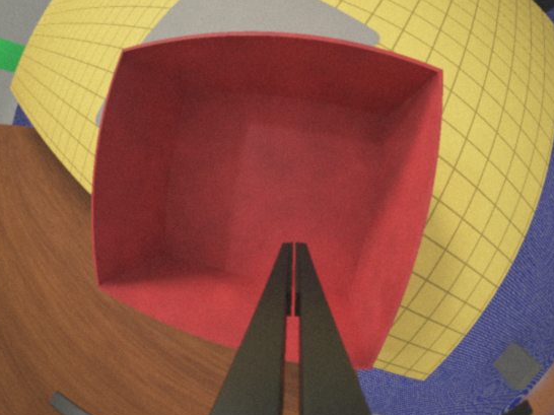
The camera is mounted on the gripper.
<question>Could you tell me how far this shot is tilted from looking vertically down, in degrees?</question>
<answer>11</answer>
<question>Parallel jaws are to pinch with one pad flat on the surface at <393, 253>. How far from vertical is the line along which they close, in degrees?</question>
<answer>90</answer>
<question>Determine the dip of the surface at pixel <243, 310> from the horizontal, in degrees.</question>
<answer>90</answer>
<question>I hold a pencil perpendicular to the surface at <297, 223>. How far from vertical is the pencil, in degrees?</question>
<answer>0</answer>
